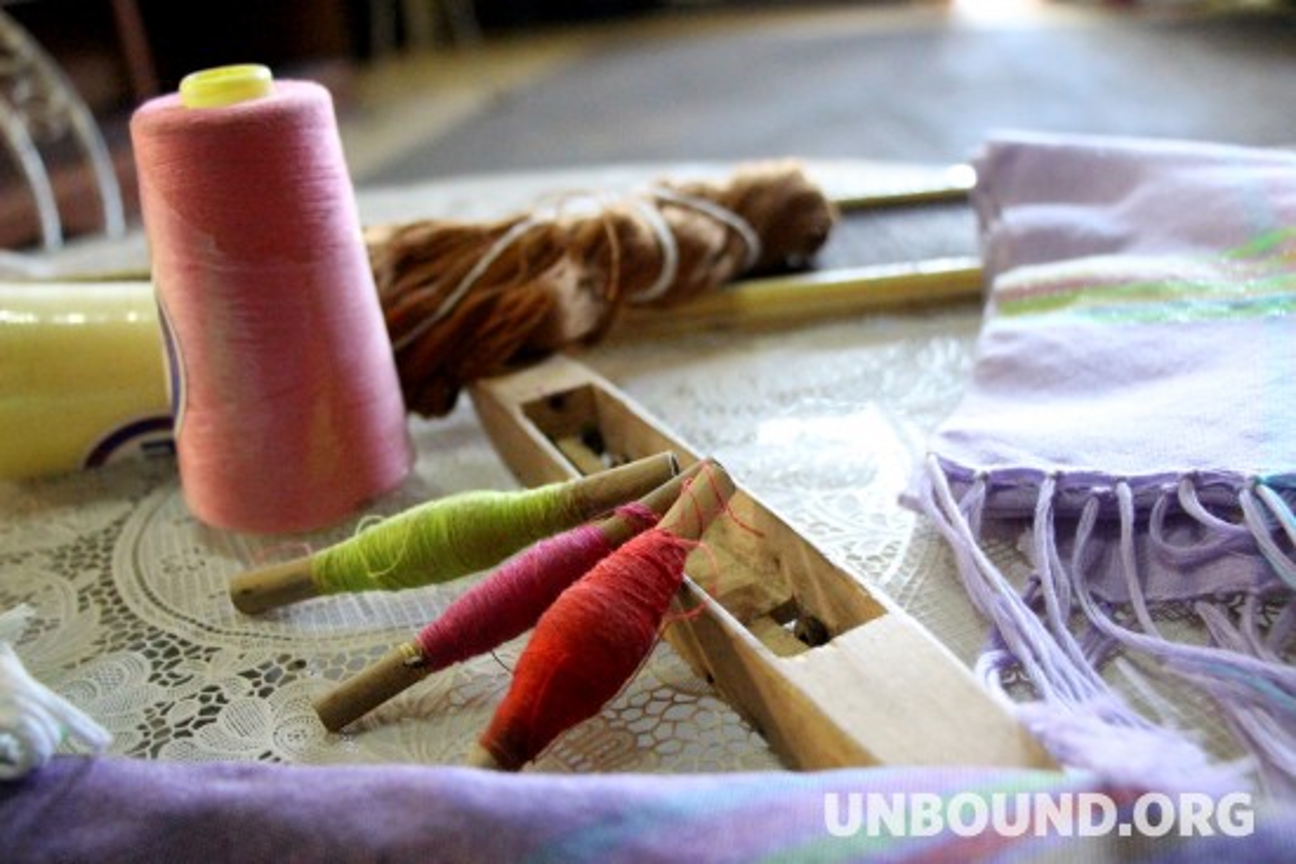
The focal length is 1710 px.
> Which sits in front relative to the camera, the wooden bobbin stick at (583, 507) or the brown yarn skein at (573, 269)?
wooden bobbin stick
> How wide is the bobbin with green thread at (441, 547) where the fingers would close on it in centimetres? Number only.
2.6
> Estimate the camera's range to the bobbin with pink thread at (267, 302). (Unit: centimetres) Number only.
59.8
> How long is the bobbin with pink thread at (267, 302) please in centimetres? Number only.
16.6
> What's the wooden weaving tool at (771, 601)'s width in centimetres? Number only.
4.9
> How long is the bobbin with green thread at (441, 547) from one end to the other in centimetres? Number only.
15.0
> What is the longest measurement of the wooden bobbin stick at (583, 507) in centimetres? Number only.
15.3
> Find the depth of the wooden weaving tool at (771, 601). (Unit: centimetres) Number only.
53.4
